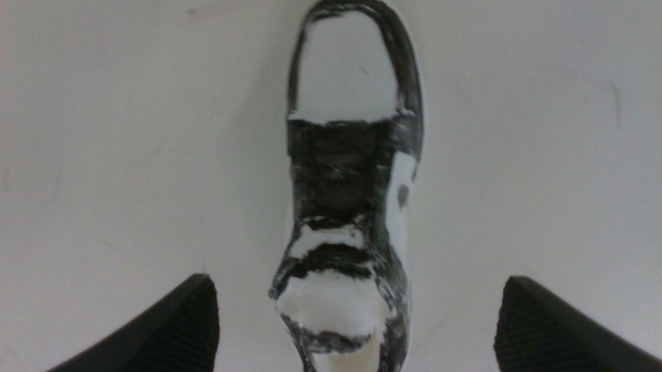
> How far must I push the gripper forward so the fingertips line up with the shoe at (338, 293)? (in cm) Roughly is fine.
4
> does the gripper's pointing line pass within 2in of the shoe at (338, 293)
yep
